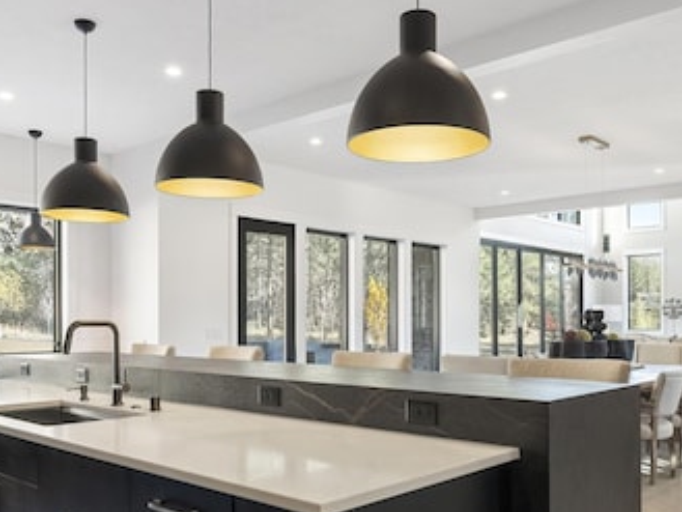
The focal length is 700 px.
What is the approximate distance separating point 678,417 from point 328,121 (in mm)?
3725

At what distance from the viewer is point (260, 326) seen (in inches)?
293

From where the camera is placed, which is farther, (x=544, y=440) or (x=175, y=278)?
(x=175, y=278)

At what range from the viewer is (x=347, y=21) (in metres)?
4.11

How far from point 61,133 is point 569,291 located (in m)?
9.70

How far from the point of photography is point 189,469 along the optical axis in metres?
1.69

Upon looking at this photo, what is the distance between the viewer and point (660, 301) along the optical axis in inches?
574

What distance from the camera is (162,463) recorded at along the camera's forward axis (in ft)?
5.80

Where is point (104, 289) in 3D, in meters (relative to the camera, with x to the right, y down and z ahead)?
(-2.38, 0.35, 7.07)

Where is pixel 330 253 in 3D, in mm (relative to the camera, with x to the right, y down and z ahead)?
(-123, -8, 8414)

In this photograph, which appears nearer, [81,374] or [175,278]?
[81,374]

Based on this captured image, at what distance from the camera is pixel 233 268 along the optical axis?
23.4 feet

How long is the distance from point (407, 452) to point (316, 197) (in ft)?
20.9

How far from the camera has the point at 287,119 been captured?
552 centimetres

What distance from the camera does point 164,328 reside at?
6481 millimetres

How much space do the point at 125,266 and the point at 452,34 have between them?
4114 millimetres

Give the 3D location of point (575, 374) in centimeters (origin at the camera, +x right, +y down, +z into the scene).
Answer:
(109, 55, 320)

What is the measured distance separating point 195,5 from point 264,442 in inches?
107

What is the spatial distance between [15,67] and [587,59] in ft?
12.5

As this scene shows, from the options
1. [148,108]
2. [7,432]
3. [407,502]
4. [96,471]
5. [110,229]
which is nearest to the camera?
[407,502]

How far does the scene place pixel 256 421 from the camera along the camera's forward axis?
2.49 metres

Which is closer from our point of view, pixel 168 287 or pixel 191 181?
pixel 191 181

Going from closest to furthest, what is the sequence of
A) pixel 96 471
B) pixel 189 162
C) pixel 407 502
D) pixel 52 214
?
pixel 407 502, pixel 96 471, pixel 189 162, pixel 52 214
